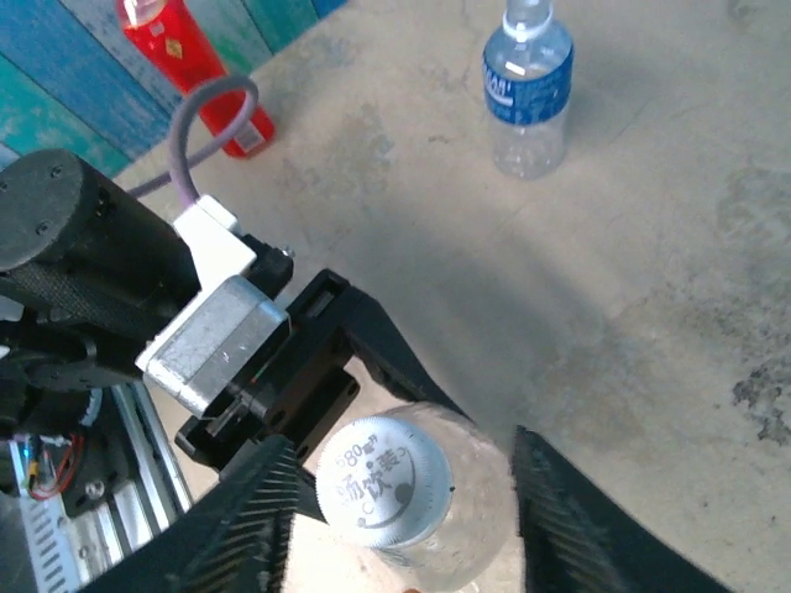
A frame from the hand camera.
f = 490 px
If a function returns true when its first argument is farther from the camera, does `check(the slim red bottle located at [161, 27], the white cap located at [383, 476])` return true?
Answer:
yes
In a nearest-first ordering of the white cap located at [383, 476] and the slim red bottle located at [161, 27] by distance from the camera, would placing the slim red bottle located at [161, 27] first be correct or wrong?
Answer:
wrong
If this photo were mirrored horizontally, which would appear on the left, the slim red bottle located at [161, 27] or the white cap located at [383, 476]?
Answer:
the white cap
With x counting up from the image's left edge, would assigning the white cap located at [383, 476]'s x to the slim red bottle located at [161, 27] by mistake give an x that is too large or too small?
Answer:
too large
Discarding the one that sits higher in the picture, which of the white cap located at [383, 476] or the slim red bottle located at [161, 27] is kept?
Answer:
the white cap
